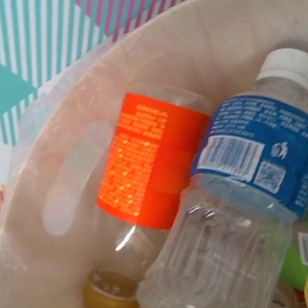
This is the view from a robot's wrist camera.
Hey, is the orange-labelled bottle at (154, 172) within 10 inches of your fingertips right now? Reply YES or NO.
YES.
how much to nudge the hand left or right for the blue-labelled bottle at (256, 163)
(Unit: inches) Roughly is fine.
Right: 2 inches.
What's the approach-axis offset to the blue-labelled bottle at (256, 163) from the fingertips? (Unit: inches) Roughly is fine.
About 3 inches.
